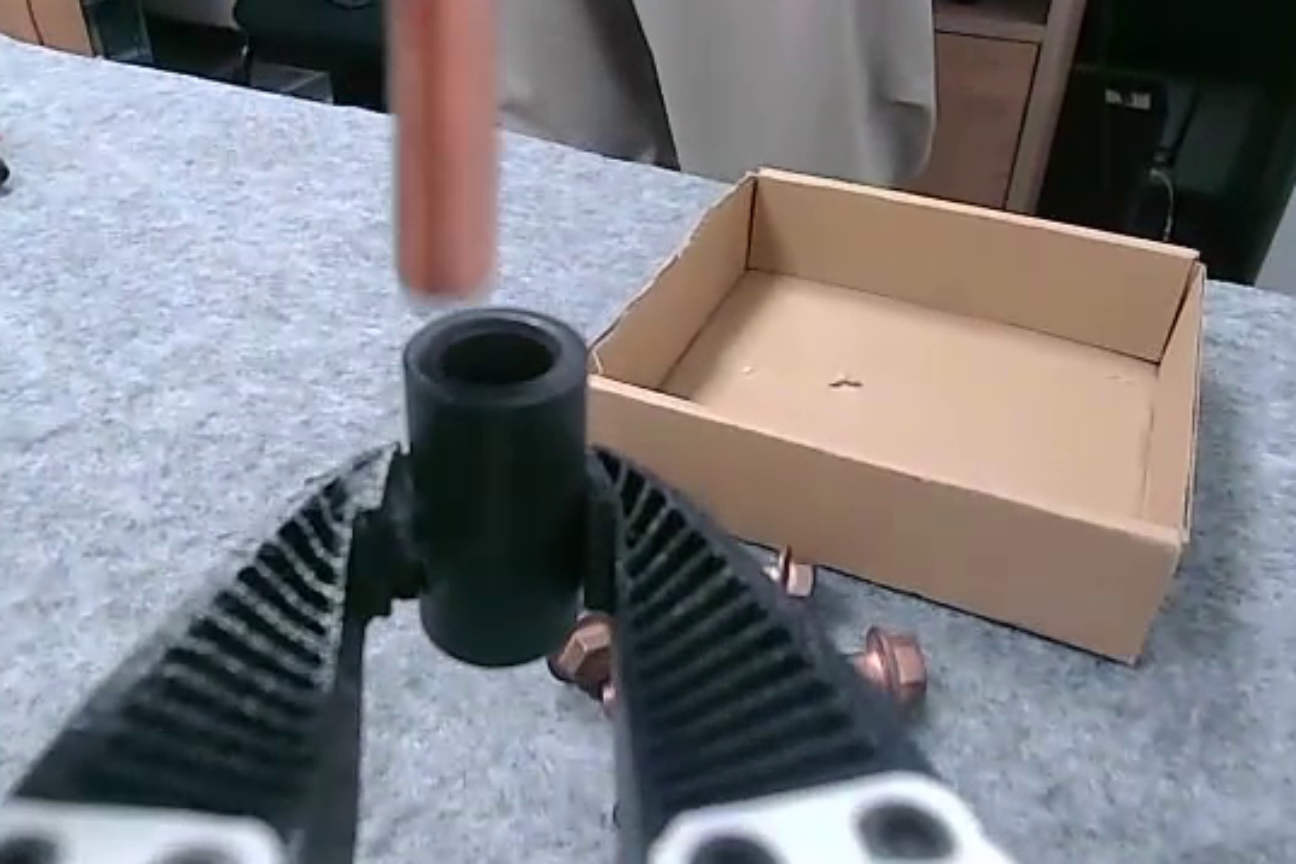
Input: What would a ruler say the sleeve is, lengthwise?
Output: about 1.6 inches
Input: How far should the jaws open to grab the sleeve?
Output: about 0.7 inches
